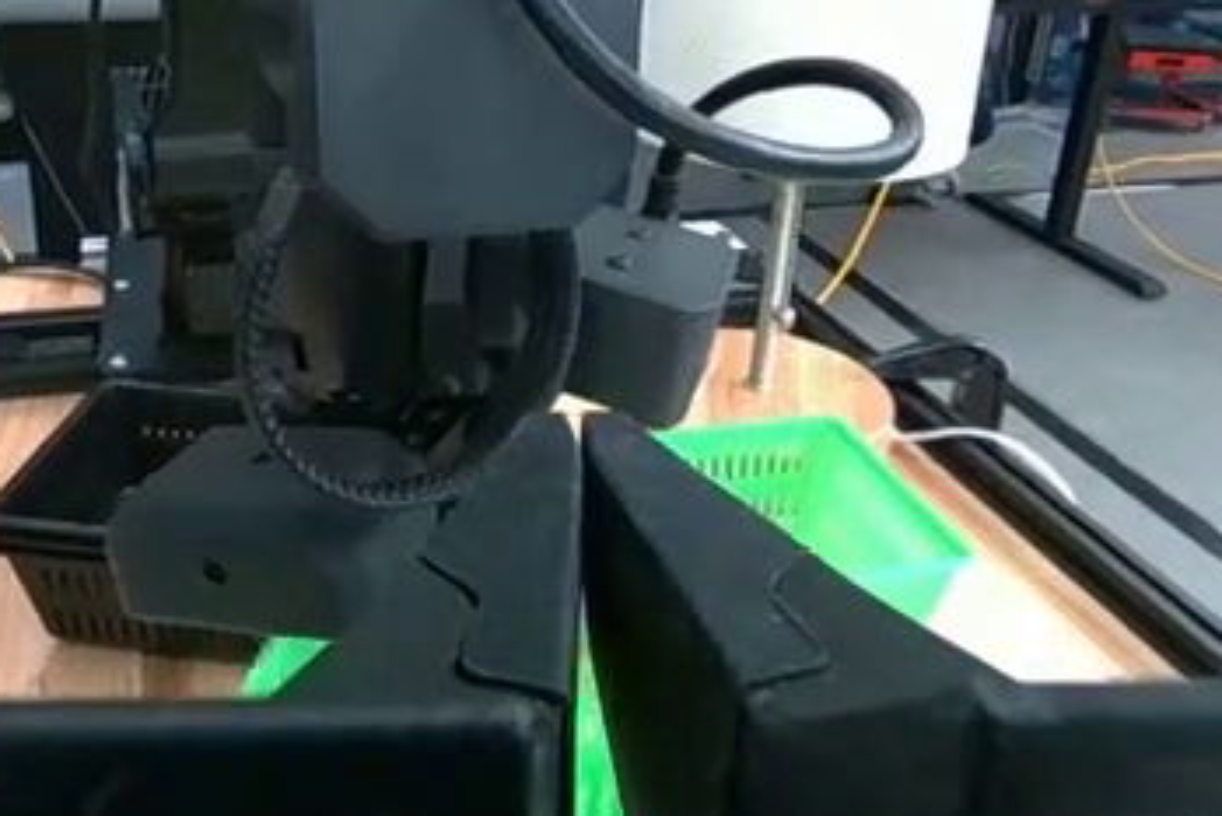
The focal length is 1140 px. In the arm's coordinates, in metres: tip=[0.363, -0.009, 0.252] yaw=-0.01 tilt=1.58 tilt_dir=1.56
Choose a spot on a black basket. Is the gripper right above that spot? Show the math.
Black basket: pixel (131, 425)
Where the gripper would land: below the image
Error right in the image ~ -0.165 m
Error up in the image ~ 0.360 m
Image right, in the arm's axes = (cos(yaw), sin(yaw)) = (cos(-0.01), sin(-0.01)) = (1.000, -0.010)
Image up, in the arm's axes = (-sin(yaw), cos(yaw)) = (0.010, 1.000)
Move = error right * image right + error up * image up = -0.165 * (1.000, -0.010) + 0.360 * (0.010, 1.000) = (-0.161, 0.362) m
New position = tip + move = (0.363, -0.009) + (-0.161, 0.362) = (0.202, 0.353) m
Distance to move = sqrt((-0.161)**2 + 0.362**2) = 0.396 m
Lined up (within 0.02 m)? 0.396 >= 0.02, so no
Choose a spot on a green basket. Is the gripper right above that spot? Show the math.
Green basket: pixel (800, 471)
Where the gripper would land: below the image
Error right in the image ~ 0.142 m
Error up in the image ~ 0.366 m
Image right, in the arm's axes = (cos(yaw), sin(yaw)) = (cos(-0.01), sin(-0.01)) = (1.000, -0.010)
Image up, in the arm's axes = (-sin(yaw), cos(yaw)) = (0.010, 1.000)
Move = error right * image right + error up * image up = 0.142 * (1.000, -0.010) + 0.366 * (0.010, 1.000) = (0.146, 0.365) m
New position = tip + move = (0.363, -0.009) + (0.146, 0.365) = (0.509, 0.356) m
Distance to move = sqrt(0.146**2 + 0.365**2) = 0.393 m
Lined up (within 0.02 m)? 0.393 >= 0.02, so no
